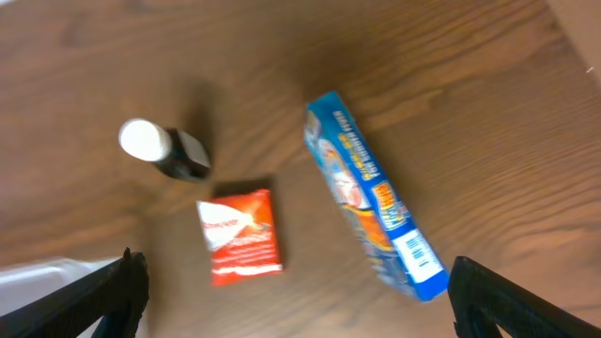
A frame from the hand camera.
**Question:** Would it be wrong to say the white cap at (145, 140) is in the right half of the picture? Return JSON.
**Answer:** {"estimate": "yes"}

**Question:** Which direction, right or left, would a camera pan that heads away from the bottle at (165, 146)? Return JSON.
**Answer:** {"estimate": "right"}

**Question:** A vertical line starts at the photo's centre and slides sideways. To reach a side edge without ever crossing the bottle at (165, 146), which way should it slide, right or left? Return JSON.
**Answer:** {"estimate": "right"}

